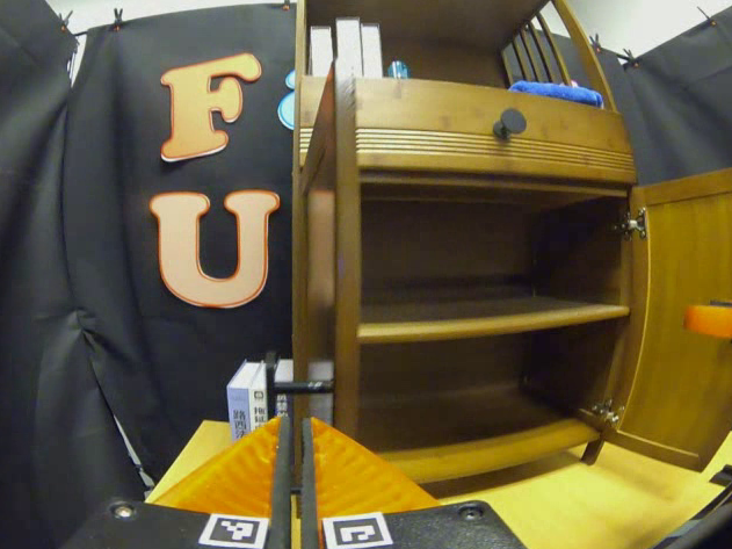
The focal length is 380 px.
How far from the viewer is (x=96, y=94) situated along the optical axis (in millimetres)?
712

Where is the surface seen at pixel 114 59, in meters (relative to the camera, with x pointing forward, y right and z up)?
(0.723, -0.719, 0.708)

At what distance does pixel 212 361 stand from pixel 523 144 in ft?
2.90

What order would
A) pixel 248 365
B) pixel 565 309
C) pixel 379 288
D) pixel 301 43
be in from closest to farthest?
pixel 301 43 < pixel 565 309 < pixel 248 365 < pixel 379 288

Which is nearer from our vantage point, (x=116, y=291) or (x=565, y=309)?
(x=565, y=309)

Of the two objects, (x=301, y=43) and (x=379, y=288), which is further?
(x=379, y=288)

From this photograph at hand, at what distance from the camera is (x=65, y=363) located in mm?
642

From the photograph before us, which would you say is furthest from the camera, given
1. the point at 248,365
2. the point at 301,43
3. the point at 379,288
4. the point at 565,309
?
the point at 379,288

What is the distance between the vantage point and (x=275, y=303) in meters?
0.87

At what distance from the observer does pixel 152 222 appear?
2.619 feet

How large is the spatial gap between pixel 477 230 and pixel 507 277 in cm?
15.4

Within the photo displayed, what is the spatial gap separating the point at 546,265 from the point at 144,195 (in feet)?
3.26

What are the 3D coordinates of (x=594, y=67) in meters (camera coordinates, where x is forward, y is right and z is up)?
(0.509, 0.469, 0.421)

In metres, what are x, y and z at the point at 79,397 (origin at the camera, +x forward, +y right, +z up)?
(0.665, -0.676, -0.375)

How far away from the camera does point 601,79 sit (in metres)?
0.50

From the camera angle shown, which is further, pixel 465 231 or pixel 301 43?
pixel 465 231

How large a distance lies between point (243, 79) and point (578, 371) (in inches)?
43.34

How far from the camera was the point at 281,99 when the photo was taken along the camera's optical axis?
0.79 m

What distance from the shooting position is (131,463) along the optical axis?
780mm

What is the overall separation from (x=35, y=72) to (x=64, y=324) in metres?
0.75

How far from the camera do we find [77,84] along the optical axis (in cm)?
68.1

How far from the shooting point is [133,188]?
777mm

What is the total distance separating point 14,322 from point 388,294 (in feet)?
2.67
